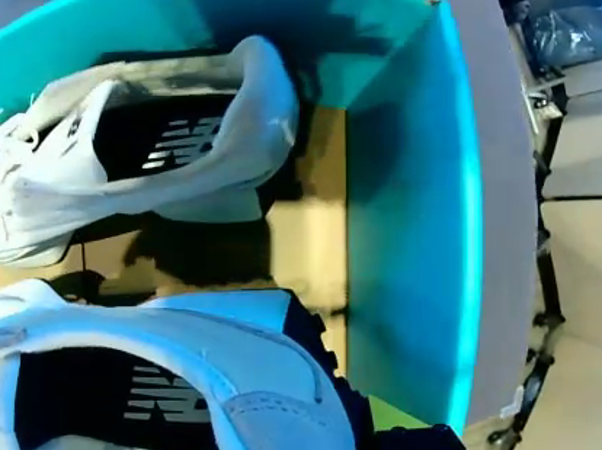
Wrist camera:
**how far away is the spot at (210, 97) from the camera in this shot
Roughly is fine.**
0.18m

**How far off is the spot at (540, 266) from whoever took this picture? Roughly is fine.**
1.20m

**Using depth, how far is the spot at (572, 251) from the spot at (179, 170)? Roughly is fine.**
1.49m

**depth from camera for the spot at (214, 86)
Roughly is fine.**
0.16m

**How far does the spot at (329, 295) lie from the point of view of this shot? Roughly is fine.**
0.23m

